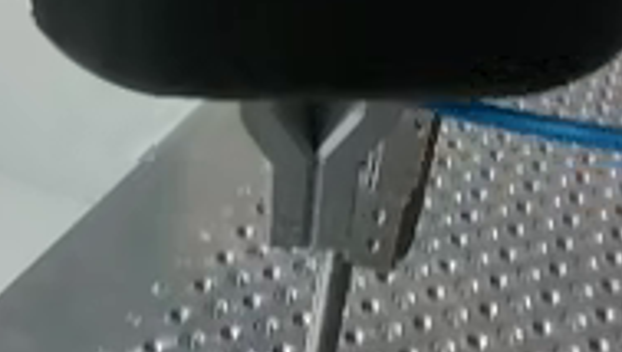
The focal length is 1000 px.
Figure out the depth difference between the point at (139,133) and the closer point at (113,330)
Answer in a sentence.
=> The range offset of the point at (139,133) beyond the point at (113,330) is 116.9 centimeters.
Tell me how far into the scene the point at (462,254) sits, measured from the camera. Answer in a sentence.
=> The camera sees the point at (462,254) at a depth of 41.4 centimeters.
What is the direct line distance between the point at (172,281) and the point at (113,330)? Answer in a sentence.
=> The Euclidean distance from the point at (172,281) to the point at (113,330) measures 3.6 centimeters.
